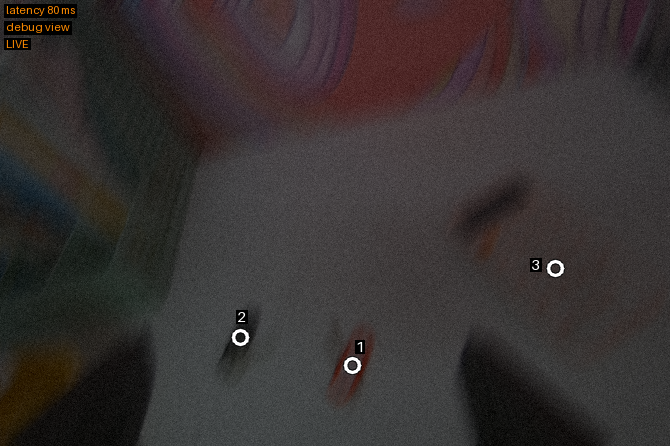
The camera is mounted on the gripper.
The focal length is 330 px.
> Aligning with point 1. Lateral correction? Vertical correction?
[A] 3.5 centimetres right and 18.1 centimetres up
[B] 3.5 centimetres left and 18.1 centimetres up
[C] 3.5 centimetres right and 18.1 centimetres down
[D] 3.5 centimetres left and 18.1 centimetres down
C
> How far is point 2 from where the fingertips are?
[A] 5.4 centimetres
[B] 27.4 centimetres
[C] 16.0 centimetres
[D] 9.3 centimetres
B
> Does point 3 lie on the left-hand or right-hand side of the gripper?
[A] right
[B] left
A
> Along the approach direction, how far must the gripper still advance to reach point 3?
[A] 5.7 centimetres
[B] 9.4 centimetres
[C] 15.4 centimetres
C
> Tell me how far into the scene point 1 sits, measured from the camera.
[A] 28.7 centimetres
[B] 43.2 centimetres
A
